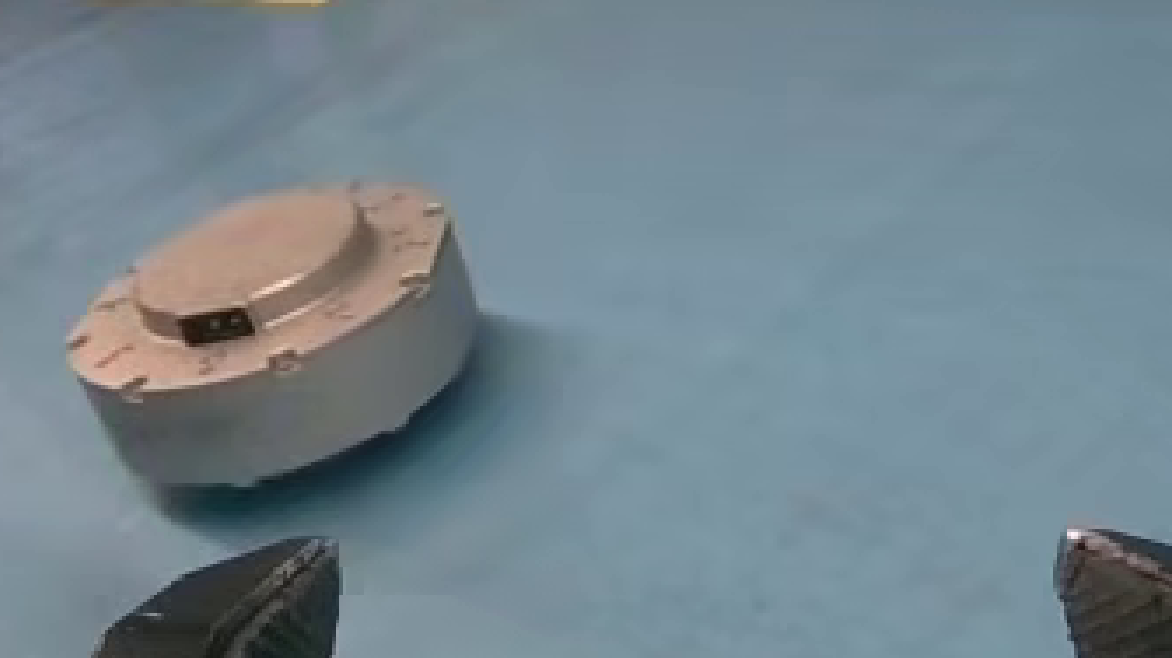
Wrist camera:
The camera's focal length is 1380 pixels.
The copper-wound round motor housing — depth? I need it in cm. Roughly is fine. 30 centimetres
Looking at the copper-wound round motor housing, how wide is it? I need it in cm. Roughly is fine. 9 centimetres
